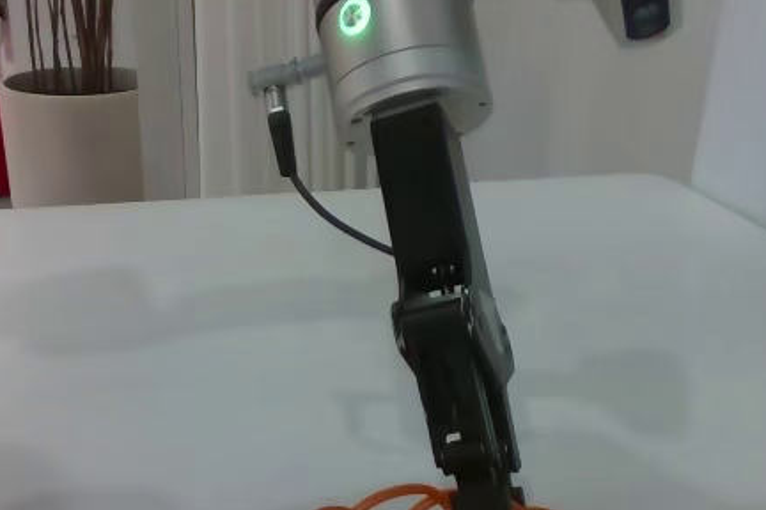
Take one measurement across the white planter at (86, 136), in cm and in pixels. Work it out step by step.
Actual size: about 30.5 cm
Edge pixels: (4, 141), (139, 133)
Size in the image = sqrt((139 - 4)^2 + (141 - 133)^2) = 135 px
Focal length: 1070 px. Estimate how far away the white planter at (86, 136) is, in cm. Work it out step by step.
Distance from the camera = focal length * actual size / size in the image = 1070 * 30.5 / 135 = 241.7 cm
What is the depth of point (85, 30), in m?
2.413
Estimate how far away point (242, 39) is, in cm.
131.1
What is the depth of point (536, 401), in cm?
53.8
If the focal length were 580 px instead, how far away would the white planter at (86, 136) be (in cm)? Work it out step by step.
Distance from the camera = focal length * actual size / size in the image = 580 * 30.5 / 135 = 131.0 cm
